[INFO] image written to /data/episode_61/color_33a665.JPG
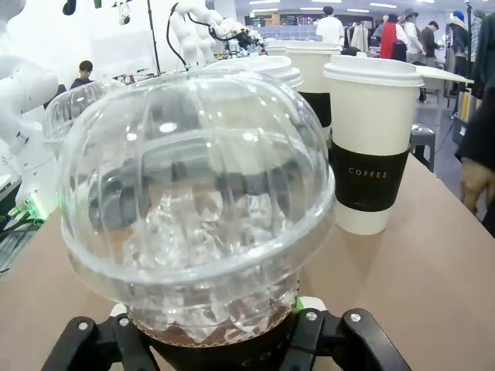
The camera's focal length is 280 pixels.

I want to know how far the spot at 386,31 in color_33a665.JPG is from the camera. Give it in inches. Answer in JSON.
{"estimate_in": 179.3}
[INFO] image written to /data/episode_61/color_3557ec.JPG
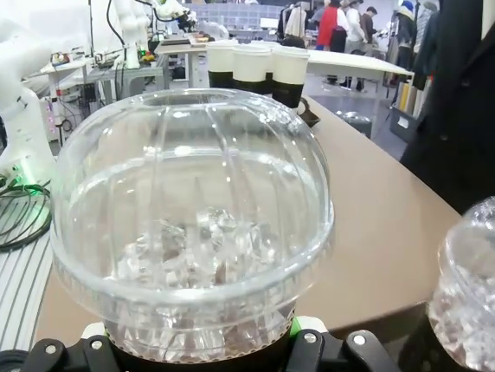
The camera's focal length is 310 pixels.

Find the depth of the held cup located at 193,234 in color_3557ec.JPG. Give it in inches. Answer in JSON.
{"estimate_in": 3.2}
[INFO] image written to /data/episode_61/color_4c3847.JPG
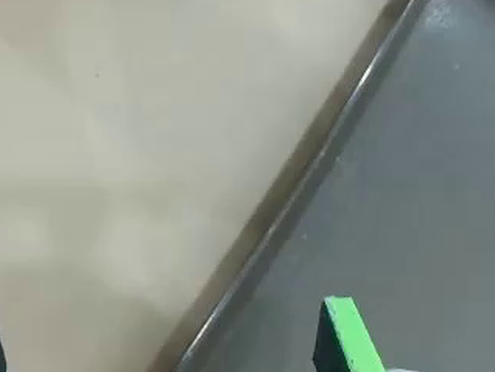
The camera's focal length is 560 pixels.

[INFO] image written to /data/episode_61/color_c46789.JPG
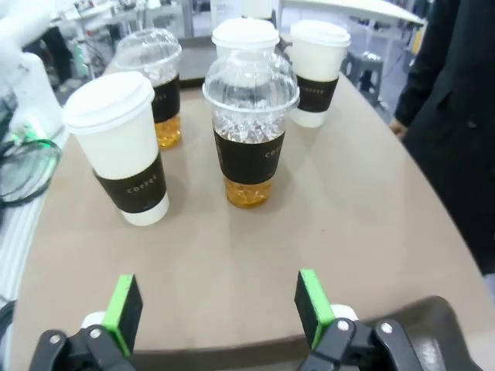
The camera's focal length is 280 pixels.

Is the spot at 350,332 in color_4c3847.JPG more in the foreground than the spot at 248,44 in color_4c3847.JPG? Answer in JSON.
{"estimate": true}
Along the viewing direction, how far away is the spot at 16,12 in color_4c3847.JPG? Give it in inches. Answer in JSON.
{"estimate_in": 9.3}
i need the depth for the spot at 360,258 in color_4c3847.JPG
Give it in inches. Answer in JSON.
{"estimate_in": 10.8}
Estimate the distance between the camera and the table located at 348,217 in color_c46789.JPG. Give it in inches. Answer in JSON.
{"estimate_in": 13.2}
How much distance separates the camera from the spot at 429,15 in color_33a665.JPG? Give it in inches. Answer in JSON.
{"estimate_in": 152.5}
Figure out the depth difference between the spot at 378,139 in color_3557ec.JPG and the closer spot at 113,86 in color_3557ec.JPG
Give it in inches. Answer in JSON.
{"estimate_in": 36.8}
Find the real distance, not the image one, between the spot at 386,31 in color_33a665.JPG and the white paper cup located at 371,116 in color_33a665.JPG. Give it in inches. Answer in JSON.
{"estimate_in": 238.0}
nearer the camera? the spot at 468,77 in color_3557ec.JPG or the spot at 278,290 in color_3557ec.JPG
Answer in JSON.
{"estimate": "spot at 278,290 in color_3557ec.JPG"}
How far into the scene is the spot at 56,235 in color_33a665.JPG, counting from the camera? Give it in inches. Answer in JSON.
{"estimate_in": 12.6}
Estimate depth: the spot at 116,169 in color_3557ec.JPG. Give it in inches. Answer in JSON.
{"estimate_in": 3.3}
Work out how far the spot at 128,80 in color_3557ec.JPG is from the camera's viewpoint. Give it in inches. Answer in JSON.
{"estimate_in": 85.6}
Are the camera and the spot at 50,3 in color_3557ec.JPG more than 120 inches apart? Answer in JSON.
{"estimate": false}
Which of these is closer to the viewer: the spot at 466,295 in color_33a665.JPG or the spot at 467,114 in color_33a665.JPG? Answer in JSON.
{"estimate": "spot at 466,295 in color_33a665.JPG"}
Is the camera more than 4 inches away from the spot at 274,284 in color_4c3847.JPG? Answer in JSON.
{"estimate": true}
